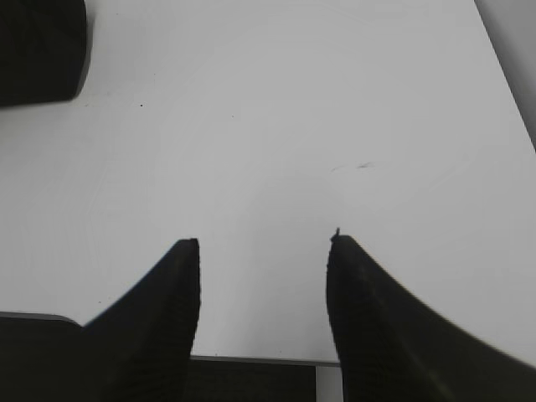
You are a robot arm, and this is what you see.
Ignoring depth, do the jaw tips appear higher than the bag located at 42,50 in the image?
no
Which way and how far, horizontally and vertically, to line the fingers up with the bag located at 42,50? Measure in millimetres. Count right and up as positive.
[-157, +38]
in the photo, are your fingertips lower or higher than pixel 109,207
lower
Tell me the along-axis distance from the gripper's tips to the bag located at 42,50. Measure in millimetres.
216
